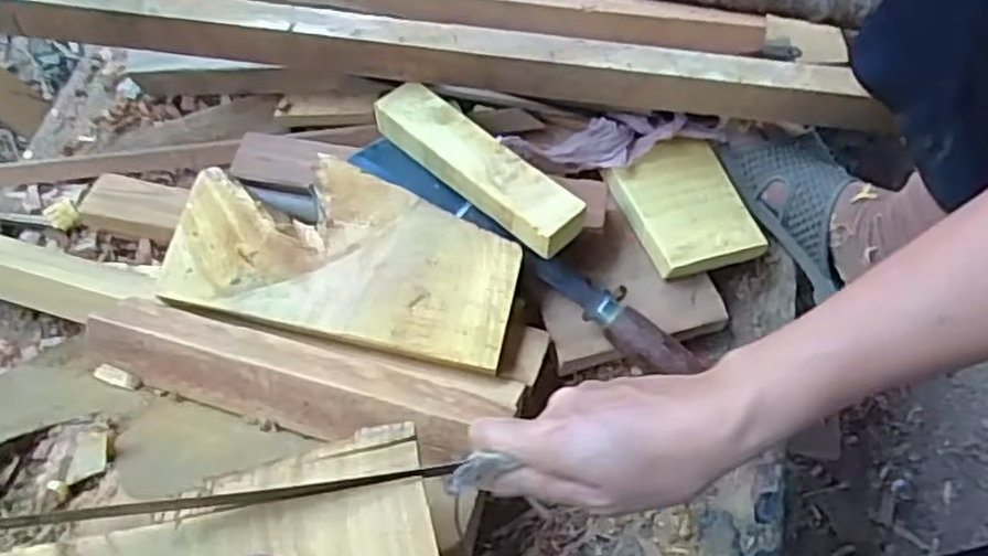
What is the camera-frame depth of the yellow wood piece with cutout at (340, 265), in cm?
54.4
